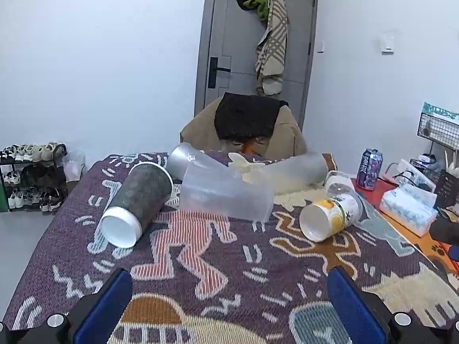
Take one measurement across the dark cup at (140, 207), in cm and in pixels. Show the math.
Actual size ≈ 7.1 cm
Opposite edges: (116, 192), (155, 217)
Size in pixels = √((155 − 116)² + (217 − 192)²) = 46 px
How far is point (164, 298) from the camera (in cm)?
26.7
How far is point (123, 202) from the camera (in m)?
0.328
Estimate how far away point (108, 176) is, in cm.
50.6
